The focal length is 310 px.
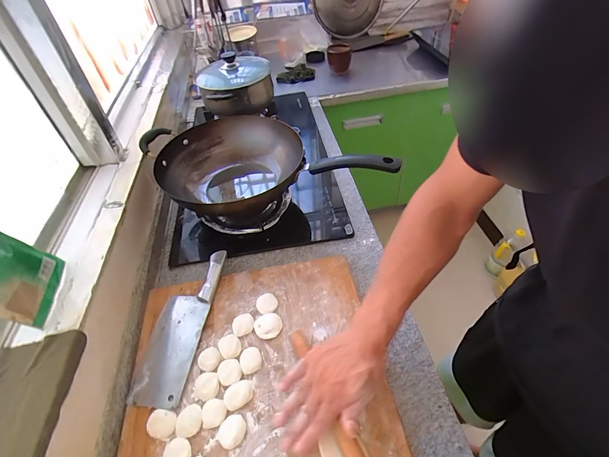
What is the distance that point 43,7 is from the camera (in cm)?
54.3

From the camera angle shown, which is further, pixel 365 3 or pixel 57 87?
pixel 365 3

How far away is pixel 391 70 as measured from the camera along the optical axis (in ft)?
4.542

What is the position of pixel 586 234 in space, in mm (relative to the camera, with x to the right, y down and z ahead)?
(247, 5, 272)

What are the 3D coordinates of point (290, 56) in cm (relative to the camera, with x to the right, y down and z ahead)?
(-5.8, -71.8, 130.4)

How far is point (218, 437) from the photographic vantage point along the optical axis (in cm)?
43.3

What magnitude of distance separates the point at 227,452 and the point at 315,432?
0.129 metres

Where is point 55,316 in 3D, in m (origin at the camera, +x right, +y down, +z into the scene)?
(-0.352, 0.125, 0.441)

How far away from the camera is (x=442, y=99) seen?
129.5cm

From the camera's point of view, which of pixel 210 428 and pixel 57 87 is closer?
pixel 210 428

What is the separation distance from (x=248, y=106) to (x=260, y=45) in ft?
2.334

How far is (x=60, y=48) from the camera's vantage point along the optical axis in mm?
576

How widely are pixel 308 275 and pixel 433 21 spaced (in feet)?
5.041

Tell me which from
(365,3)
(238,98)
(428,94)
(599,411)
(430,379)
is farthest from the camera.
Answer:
(365,3)

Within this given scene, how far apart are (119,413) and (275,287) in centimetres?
30.0

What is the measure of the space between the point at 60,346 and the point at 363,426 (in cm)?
42.0

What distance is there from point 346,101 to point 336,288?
33.49 inches

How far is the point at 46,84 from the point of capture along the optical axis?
1.904 ft

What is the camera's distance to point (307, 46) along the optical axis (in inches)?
54.86

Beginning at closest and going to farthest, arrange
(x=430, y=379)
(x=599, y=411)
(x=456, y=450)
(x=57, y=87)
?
(x=599, y=411), (x=456, y=450), (x=430, y=379), (x=57, y=87)

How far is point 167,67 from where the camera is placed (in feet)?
3.875

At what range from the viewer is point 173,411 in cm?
45.8

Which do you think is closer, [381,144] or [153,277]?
[153,277]
